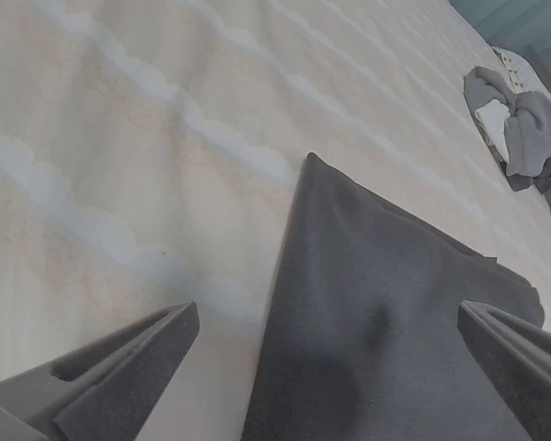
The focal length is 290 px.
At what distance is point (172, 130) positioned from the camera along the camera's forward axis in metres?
0.14

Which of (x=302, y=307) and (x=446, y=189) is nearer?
(x=302, y=307)

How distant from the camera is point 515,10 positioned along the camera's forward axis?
2.885 feet

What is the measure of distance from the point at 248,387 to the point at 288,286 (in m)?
0.05

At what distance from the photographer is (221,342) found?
120 millimetres

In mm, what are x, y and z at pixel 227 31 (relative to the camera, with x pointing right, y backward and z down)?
(-38, -173, -129)

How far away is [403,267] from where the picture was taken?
16.2 cm

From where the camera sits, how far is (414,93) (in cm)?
28.0

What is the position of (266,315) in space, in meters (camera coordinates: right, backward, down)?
(-0.005, -0.133, 0.044)

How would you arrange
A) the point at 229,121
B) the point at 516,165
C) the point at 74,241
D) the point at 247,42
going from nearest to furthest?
the point at 74,241
the point at 229,121
the point at 247,42
the point at 516,165

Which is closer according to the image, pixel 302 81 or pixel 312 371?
pixel 312 371

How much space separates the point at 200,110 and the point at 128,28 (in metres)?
0.07

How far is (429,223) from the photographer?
0.704 feet

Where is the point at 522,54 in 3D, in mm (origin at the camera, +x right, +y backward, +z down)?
(1412, -1080, -924)

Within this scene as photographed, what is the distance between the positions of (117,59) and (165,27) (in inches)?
1.63

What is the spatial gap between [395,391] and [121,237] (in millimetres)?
152

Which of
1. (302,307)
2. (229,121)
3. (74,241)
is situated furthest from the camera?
(229,121)

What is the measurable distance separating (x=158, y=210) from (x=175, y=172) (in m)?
0.02

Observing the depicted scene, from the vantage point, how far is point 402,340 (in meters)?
0.15

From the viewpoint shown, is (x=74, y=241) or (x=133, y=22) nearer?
(x=74, y=241)

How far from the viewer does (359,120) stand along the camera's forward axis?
0.21 m

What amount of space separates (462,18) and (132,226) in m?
1.27

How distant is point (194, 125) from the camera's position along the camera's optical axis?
14.4 centimetres
